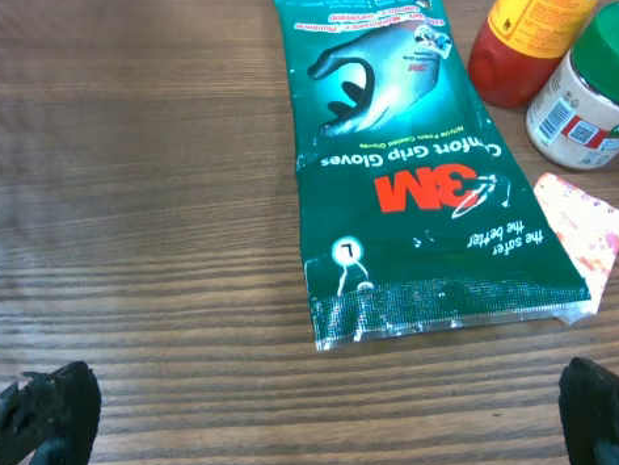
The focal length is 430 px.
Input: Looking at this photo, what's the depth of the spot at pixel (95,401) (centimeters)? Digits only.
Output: 10
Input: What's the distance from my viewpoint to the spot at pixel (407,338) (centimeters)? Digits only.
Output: 22
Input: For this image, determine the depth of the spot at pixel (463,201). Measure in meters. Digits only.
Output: 0.23
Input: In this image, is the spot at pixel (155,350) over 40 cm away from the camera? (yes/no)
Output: no
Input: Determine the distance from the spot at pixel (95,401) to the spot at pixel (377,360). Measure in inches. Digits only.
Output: 6
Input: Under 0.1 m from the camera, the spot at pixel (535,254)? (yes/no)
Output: no
